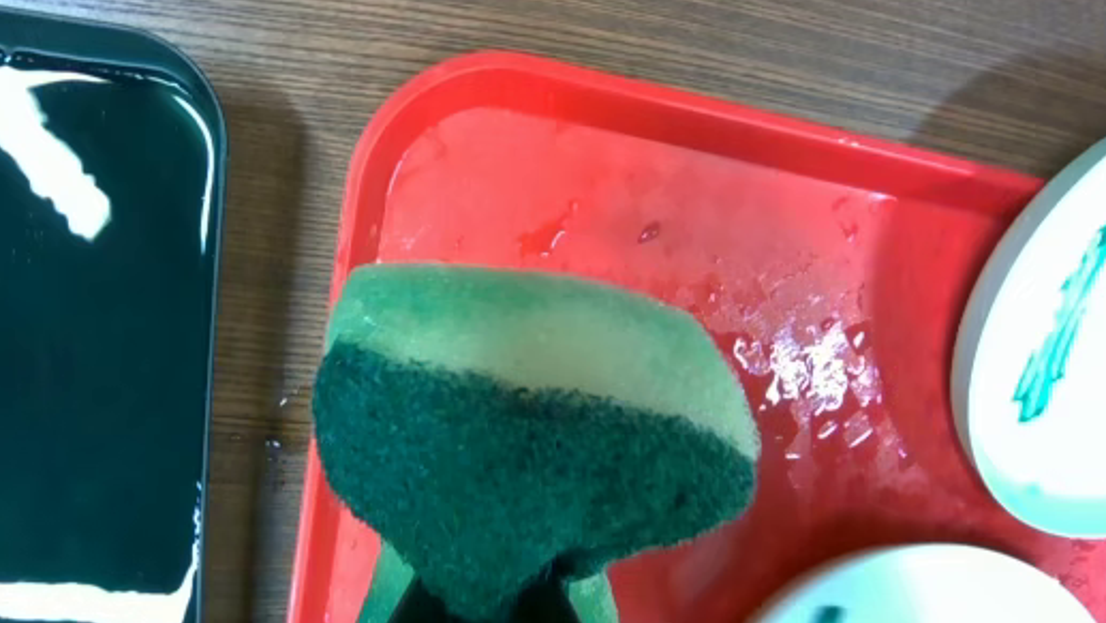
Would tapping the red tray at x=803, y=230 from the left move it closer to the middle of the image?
no
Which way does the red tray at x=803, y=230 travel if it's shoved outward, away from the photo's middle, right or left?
right
